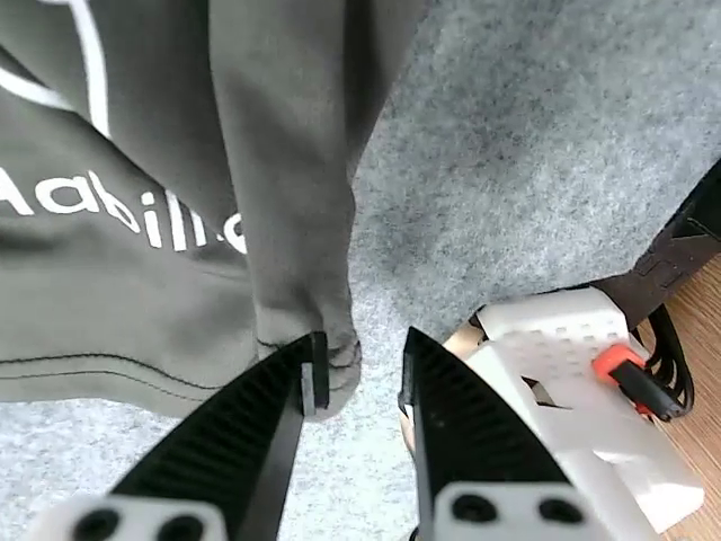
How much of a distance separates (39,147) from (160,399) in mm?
103

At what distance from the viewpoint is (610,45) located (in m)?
0.166

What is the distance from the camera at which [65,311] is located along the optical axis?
173 millimetres

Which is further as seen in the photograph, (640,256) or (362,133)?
(640,256)

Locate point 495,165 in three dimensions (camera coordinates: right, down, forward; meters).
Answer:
(0.052, -0.035, 0.180)

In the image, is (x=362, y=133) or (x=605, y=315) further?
(x=605, y=315)

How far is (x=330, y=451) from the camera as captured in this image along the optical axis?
0.808ft

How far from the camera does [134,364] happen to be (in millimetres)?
192

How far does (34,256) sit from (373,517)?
218mm

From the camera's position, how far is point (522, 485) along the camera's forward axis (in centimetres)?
7.9

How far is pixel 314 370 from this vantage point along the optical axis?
4.89 inches

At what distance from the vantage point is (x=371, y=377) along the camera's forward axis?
0.224 meters

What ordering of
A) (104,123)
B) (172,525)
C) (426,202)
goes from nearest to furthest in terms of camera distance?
1. (172,525)
2. (104,123)
3. (426,202)

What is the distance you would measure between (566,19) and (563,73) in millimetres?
16

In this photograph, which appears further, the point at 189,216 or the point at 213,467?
the point at 189,216

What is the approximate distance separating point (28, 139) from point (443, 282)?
14.7 centimetres

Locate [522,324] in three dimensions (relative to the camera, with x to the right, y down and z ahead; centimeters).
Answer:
(7.1, 2.4, 20.9)

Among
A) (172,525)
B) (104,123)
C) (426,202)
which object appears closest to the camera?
(172,525)

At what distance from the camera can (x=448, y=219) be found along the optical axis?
18.8cm

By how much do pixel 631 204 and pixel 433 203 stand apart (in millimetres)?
83

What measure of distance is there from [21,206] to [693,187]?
0.791 feet

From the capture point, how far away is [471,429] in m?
0.094

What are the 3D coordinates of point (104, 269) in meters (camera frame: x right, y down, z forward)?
(-0.079, 0.001, 0.167)
